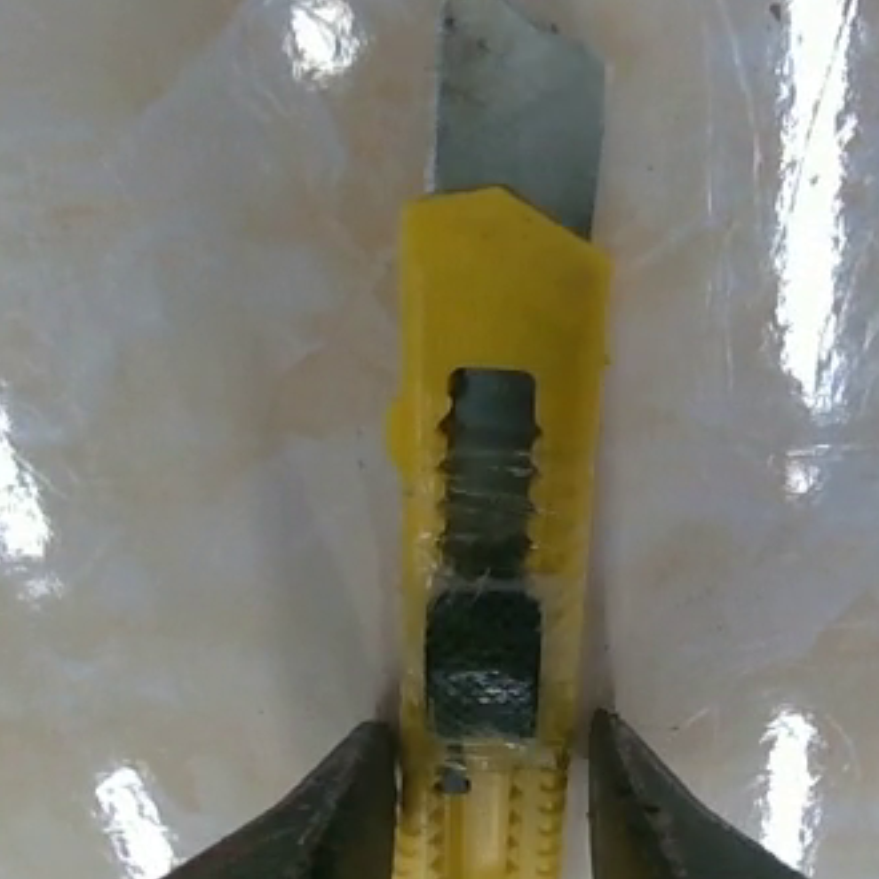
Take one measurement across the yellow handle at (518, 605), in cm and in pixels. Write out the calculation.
Real size ≈ 2.2 cm
Edges: (403, 599), (582, 609)
Size in pixels = √((582 - 403)² + (609 - 599)²) = 179 px
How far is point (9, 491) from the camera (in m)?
0.131
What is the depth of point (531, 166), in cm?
10.6
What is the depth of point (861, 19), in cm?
10.4
